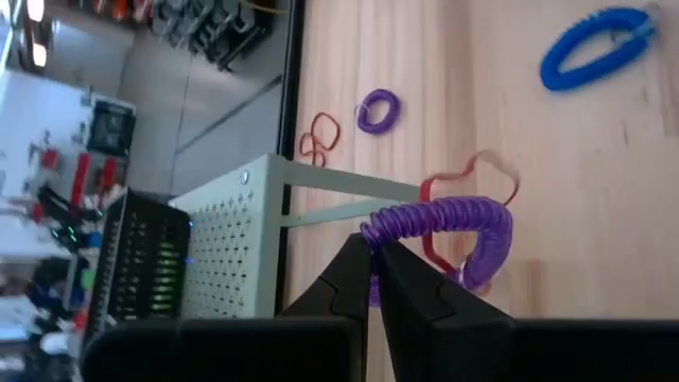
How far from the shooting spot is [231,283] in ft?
0.683

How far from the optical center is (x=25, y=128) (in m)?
3.943

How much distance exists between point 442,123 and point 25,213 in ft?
15.857

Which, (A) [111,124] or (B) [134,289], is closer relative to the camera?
(B) [134,289]

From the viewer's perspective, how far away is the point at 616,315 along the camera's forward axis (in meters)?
0.183

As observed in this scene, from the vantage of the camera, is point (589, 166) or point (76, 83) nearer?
point (589, 166)

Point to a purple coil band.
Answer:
[456, 225]

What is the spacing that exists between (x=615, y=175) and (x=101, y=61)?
5.728 meters

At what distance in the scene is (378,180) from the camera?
10.21 inches

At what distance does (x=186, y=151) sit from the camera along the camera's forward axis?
13.376 ft

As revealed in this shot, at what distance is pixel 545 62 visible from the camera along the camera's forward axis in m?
0.228

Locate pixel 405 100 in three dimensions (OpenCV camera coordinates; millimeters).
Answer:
(62, -91, 335)

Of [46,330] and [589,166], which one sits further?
[46,330]

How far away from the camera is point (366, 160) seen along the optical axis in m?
0.364

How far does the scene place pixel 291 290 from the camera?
0.432 metres

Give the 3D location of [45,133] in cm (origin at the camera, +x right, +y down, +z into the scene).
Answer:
(-354.7, -72.6, 405.3)

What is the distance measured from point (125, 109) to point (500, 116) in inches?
214.83

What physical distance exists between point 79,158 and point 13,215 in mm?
959
